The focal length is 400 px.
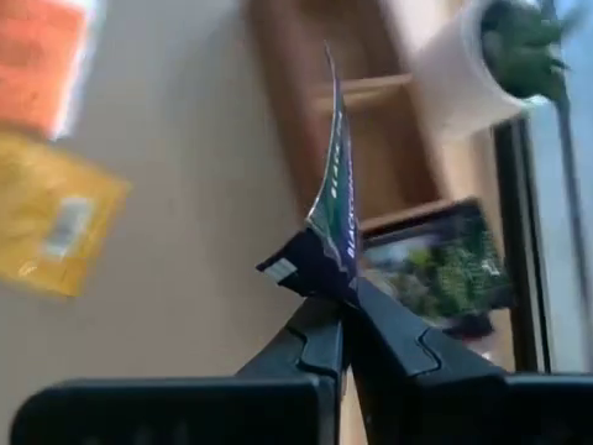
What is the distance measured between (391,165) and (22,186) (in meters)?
0.209

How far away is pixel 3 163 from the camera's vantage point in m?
0.199

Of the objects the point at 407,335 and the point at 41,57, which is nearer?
the point at 407,335

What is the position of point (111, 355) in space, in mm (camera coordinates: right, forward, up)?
(-93, 204, -67)

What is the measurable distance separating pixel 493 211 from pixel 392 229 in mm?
134

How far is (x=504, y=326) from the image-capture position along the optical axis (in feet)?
0.948

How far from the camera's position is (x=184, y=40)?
0.241 meters

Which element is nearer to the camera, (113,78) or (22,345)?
(22,345)

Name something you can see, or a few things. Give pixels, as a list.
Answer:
- dark purple flat tea sachet (335,186)

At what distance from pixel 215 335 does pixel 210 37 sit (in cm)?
17.8

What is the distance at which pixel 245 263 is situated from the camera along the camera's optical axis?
0.233 m

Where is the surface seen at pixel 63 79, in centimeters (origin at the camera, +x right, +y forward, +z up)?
(-12.3, 21.4, 7.5)

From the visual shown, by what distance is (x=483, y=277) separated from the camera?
22.2 centimetres

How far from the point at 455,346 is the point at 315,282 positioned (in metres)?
0.032

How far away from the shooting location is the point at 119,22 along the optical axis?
22.9 cm

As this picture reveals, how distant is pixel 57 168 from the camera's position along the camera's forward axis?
207 mm

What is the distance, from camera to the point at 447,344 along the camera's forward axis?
0.067m

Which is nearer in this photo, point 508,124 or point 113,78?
point 113,78
